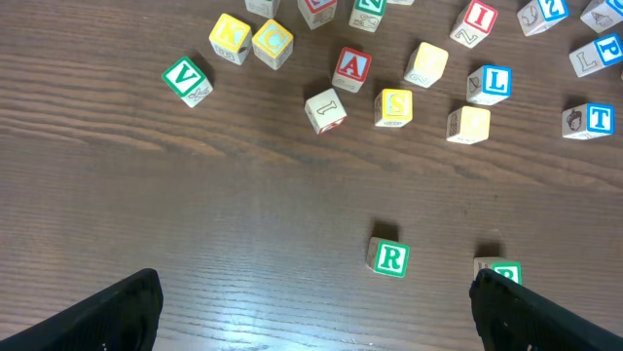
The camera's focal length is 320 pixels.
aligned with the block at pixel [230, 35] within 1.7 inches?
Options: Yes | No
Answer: No
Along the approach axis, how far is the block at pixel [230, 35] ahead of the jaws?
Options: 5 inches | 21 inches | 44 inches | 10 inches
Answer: 10 inches
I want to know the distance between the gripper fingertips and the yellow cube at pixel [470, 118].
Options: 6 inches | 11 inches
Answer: 11 inches
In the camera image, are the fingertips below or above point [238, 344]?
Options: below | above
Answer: above
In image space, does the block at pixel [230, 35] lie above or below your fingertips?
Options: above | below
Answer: above
